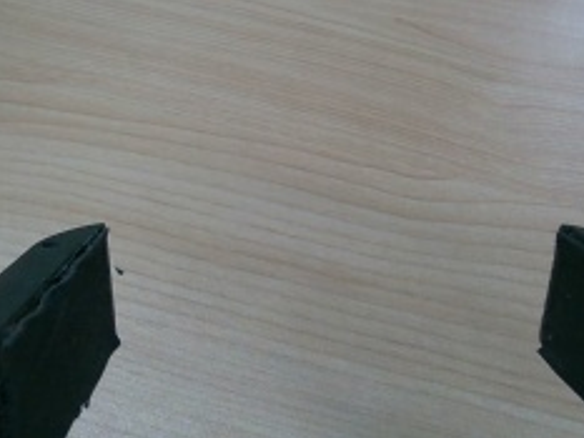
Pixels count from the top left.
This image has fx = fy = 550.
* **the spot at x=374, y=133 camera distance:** 20 cm.
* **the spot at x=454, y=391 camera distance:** 14 cm.
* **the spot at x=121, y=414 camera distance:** 13 cm.
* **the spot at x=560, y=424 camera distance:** 14 cm.
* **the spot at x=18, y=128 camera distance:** 20 cm.
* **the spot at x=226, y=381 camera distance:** 14 cm.
